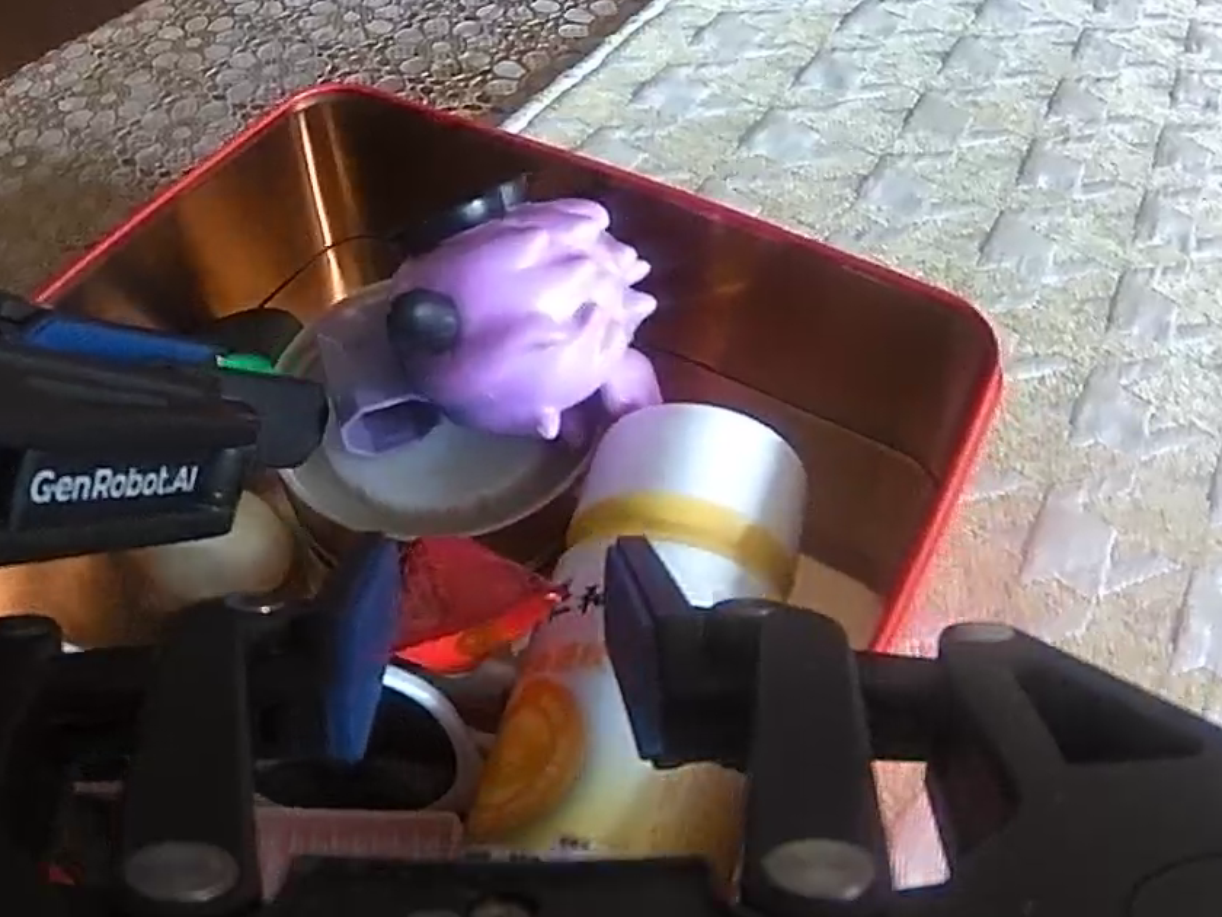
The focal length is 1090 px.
(1) Would the part of the tray seen at [877, 373] survive a crop that discards the left half of the image?
Solution: yes
(2) Is the tray seen at [877, 373] closer to the image's left edge than to its right edge?
Solution: no
